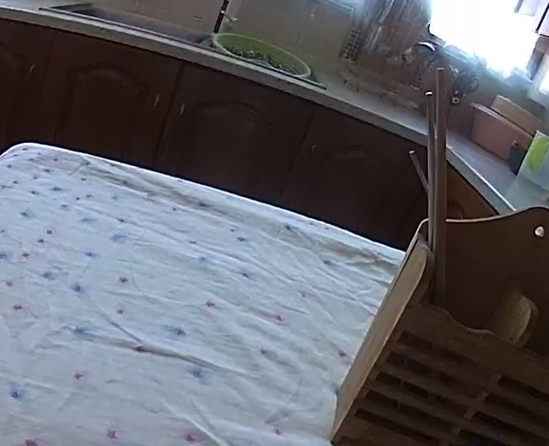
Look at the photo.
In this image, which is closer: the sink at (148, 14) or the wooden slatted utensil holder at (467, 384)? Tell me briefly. I'd say the wooden slatted utensil holder.
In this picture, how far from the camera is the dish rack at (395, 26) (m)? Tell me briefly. I'd say 1.586 m.
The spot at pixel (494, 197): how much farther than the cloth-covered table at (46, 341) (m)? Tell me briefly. It's 0.750 m farther away.
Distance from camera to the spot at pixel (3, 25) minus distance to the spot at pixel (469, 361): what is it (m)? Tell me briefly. 0.909 m farther.
